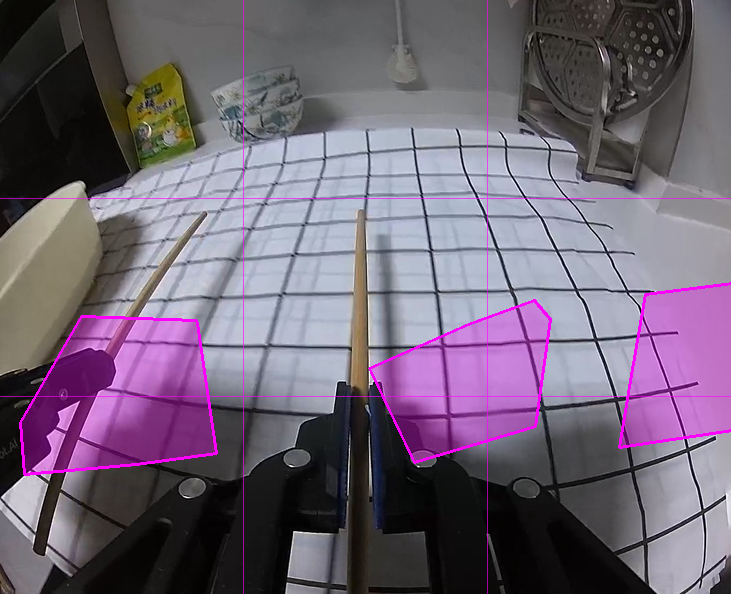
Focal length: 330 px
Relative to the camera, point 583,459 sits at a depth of 11.3 centimetres.
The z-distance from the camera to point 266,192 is 30.2 centimetres.
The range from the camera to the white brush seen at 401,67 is 39.9 centimetres.
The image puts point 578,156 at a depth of 28.4 centimetres.
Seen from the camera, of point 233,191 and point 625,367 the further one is point 233,191.
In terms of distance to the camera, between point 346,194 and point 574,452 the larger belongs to point 346,194.
